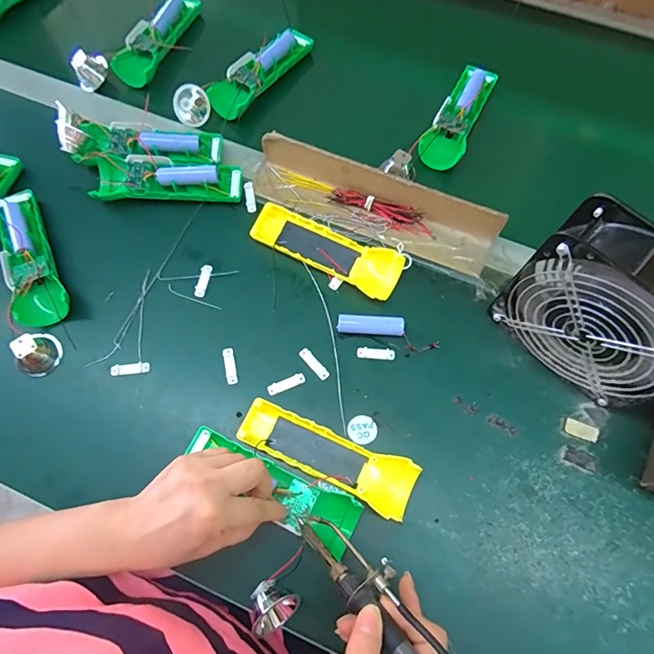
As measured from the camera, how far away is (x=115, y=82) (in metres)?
0.59

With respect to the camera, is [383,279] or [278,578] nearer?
[278,578]

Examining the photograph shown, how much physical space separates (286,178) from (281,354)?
215 mm

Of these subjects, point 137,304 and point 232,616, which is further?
point 137,304

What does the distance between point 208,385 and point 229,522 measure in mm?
163

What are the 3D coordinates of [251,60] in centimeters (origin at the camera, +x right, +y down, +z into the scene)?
(-9.8, -33.7, 57.4)

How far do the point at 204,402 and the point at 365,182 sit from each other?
0.29 m

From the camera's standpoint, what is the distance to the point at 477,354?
0.44m

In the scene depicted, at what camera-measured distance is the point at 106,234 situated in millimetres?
499

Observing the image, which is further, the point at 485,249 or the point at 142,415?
the point at 485,249

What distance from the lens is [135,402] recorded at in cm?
42.2

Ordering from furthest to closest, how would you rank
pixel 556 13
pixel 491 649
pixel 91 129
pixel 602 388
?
1. pixel 556 13
2. pixel 91 129
3. pixel 602 388
4. pixel 491 649

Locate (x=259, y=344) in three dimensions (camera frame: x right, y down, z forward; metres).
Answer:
(-0.070, 0.019, 0.441)

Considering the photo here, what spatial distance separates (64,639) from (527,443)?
1.266ft

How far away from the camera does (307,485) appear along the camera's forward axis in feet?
1.20

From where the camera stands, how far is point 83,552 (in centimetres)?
28.4

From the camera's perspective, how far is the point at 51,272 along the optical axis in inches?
17.54

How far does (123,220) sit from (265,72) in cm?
26.2

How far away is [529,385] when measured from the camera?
0.43m

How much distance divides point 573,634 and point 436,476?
16.5 centimetres

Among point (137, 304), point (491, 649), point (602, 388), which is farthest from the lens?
point (137, 304)

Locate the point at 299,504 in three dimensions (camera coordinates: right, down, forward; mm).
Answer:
(-24, 152, 357)

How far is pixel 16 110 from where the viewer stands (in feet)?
1.81
